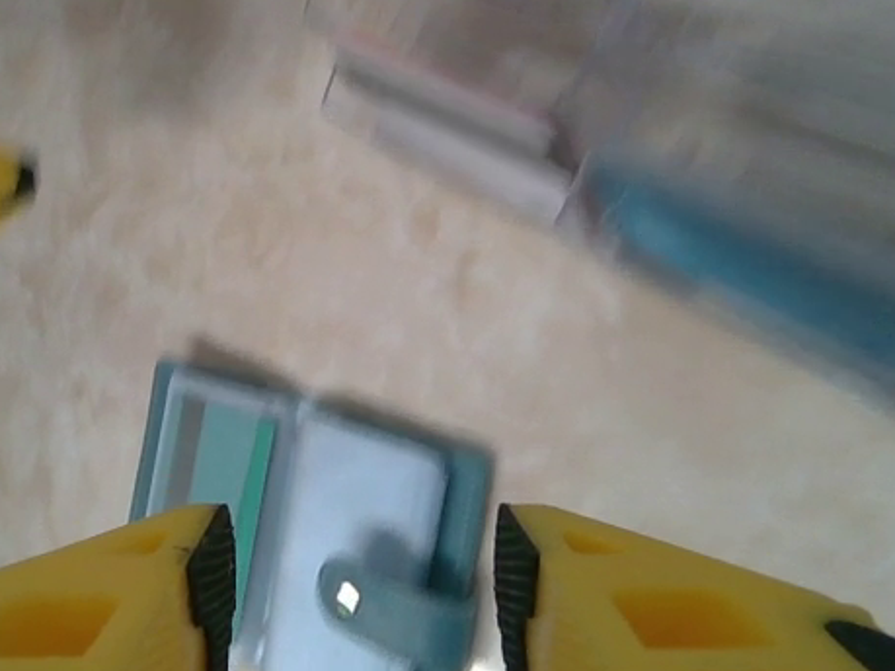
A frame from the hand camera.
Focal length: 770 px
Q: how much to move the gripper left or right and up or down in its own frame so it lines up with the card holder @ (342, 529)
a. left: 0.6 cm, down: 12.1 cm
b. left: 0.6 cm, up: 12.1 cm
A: a. left: 0.6 cm, down: 12.1 cm
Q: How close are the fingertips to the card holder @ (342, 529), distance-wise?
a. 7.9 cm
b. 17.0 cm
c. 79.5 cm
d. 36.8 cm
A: b. 17.0 cm
